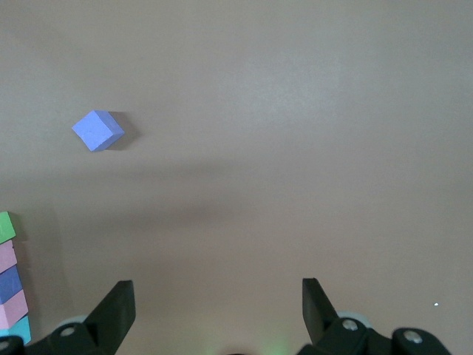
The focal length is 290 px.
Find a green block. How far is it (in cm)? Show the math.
Position in the image: (7, 232)
Opposite edges: (7, 212), (7, 239)
Span in pixels = 239 - 212 = 27 px
Physical span: about 6.2 cm
Depth = focal length * physical span / span in pixels = 290 * 6.2 / 27 = 66.6 cm
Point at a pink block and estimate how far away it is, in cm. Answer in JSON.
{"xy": [7, 251], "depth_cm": 64.3}
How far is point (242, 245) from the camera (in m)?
0.657
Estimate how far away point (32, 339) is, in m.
0.709
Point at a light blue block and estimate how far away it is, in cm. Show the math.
Position in the image: (99, 131)
Opposite edges: (84, 141), (113, 118)
Span in pixels = sqrt((113 - 84)^2 + (141 - 118)^2) = 37 px
Physical span: about 7.1 cm
Depth = focal length * physical span / span in pixels = 290 * 7.1 / 37 = 55.6 cm
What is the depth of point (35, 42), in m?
0.580
